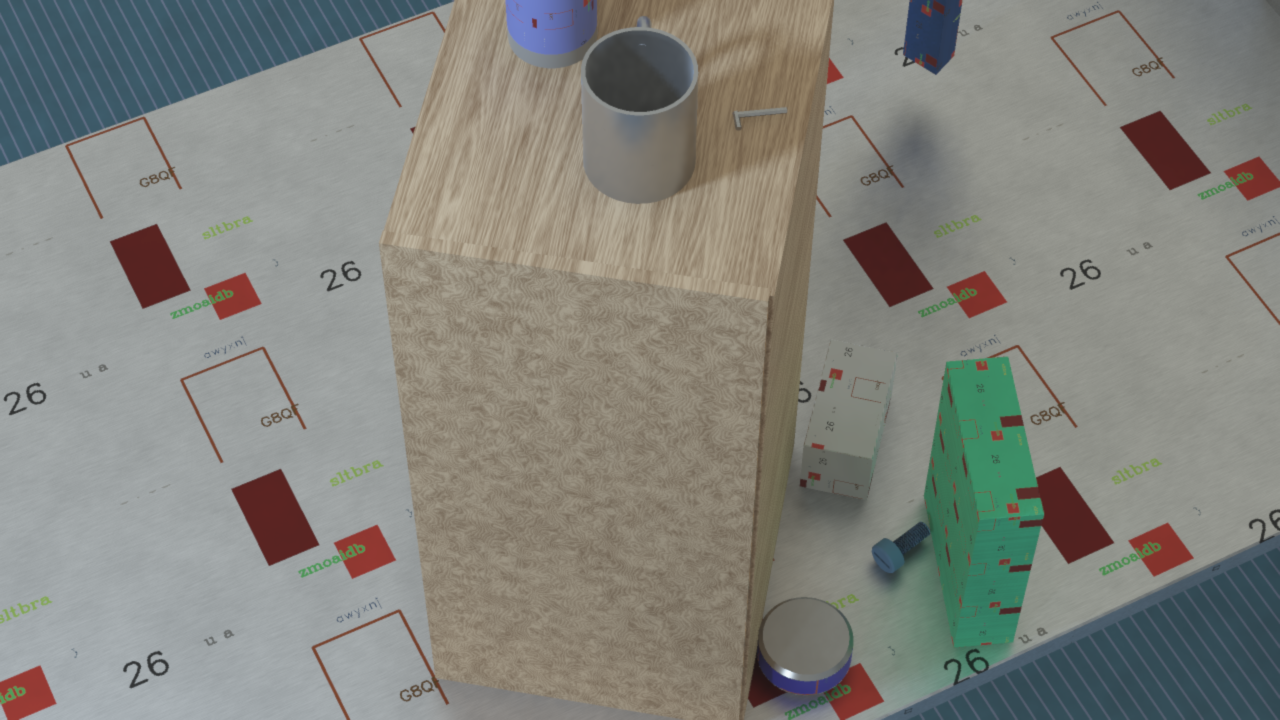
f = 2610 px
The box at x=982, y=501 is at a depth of 7.2 feet.
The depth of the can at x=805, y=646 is 7.6 feet.
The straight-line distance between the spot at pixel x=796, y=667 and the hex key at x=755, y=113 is 2.0 feet.
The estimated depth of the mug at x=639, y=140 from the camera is 5.9 feet.
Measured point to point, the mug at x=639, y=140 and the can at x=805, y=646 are 2.2 feet apart.
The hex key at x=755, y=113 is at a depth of 6.2 feet.
